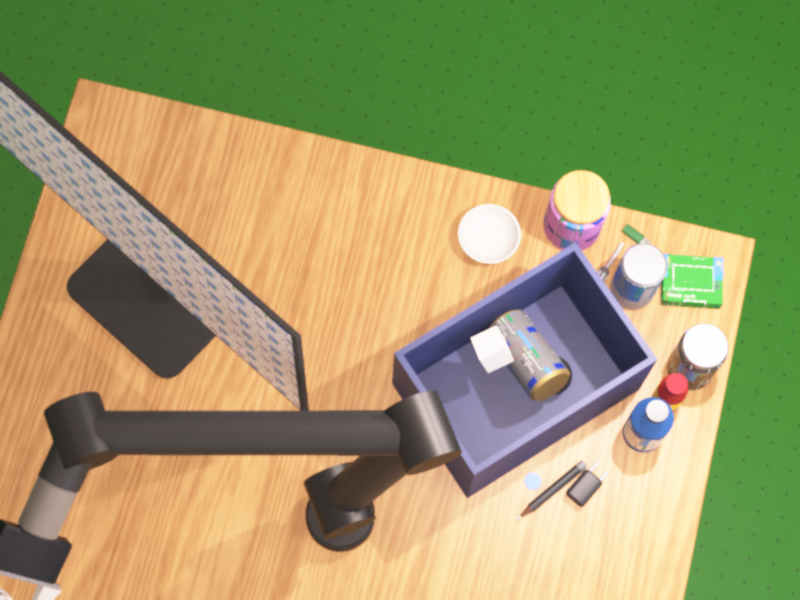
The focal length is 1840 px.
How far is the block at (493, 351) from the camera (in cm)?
256.6
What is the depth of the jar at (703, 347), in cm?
267.9
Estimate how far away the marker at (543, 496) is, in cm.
265.5
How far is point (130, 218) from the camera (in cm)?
233.3
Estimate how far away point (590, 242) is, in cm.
271.2
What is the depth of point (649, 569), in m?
2.605
